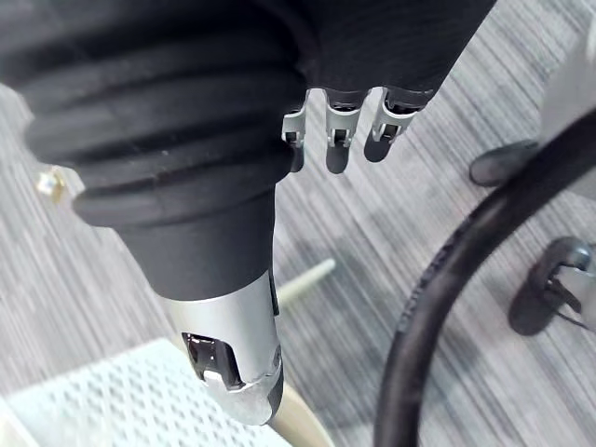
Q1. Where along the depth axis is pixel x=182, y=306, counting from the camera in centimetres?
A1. 7.0cm

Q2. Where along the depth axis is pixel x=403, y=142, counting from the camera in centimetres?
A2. 58.3cm

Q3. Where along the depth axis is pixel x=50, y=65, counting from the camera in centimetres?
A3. 4.2cm

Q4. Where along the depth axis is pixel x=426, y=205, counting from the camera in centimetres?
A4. 56.7cm

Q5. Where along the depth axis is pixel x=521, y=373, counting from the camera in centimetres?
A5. 51.6cm

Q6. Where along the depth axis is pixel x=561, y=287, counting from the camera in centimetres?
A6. 47.4cm

